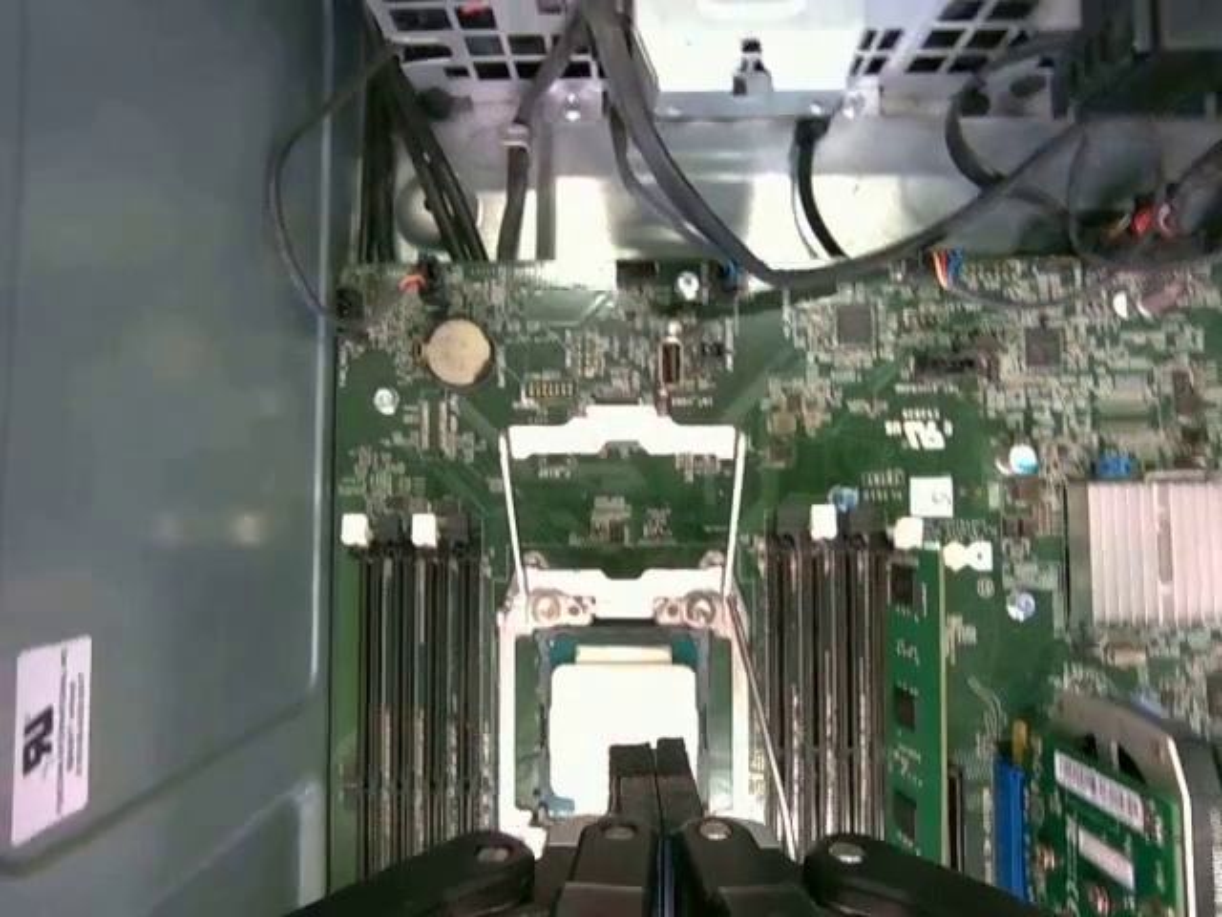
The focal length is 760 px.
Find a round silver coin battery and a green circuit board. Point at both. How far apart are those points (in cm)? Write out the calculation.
Round silver coin battery: at (455, 344), depth ≈ 23.2 cm
Green circuit board: at (860, 383), depth ≈ 23.4 cm
Gap across the image ≈ 12.5 cm
Depth gap = 23.4 - 23.2 = 0.2 cm
Total distance = √(gap across the image² + depth gap²) = √(12.5² + 0.2²) = 12.5 cm
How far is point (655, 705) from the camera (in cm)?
22.1
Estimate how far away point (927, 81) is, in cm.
24.7
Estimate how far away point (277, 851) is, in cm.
20.8
